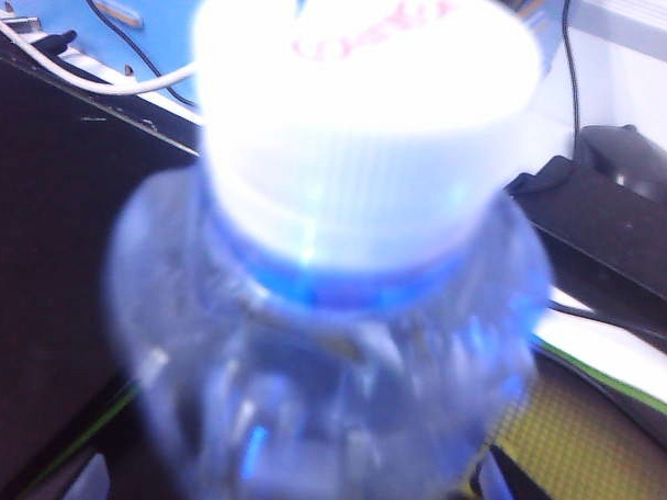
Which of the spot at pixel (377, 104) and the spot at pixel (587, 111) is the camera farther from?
spot at pixel (587, 111)

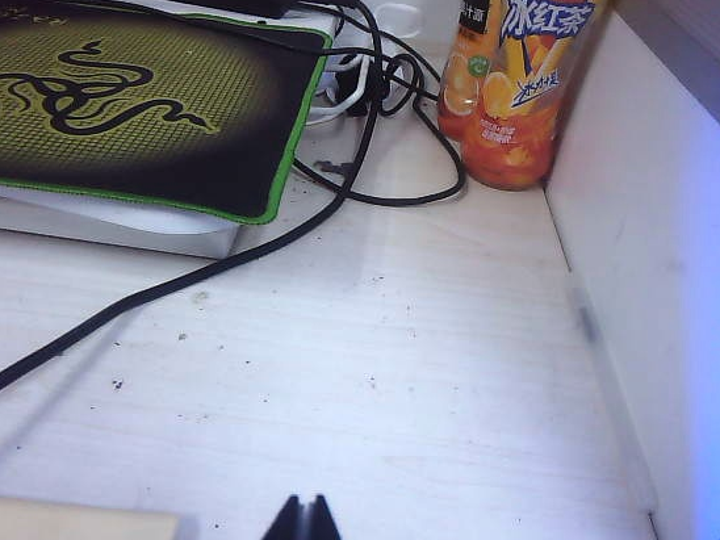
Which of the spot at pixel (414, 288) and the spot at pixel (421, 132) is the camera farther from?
spot at pixel (421, 132)

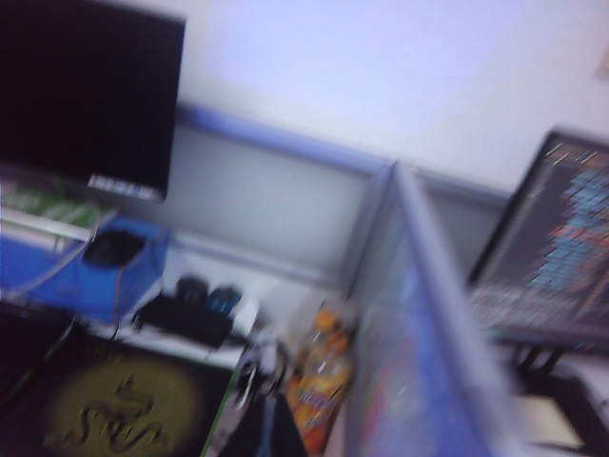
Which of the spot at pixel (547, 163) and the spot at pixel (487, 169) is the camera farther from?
spot at pixel (487, 169)

